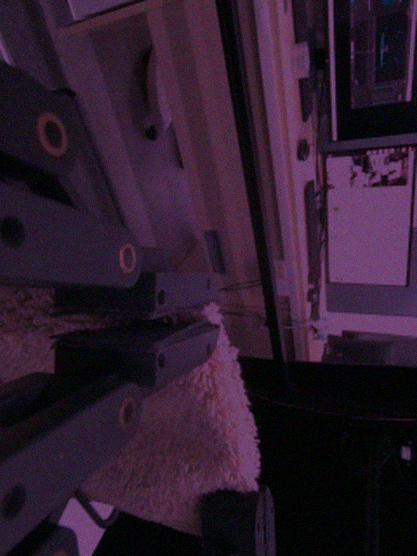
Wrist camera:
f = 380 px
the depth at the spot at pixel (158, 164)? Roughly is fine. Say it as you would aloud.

One hundred eighty-five centimetres.

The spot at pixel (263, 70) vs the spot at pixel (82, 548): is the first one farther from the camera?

Yes.

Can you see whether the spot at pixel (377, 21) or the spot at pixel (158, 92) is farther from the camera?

The spot at pixel (158, 92).

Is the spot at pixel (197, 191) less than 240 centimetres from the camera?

Yes.

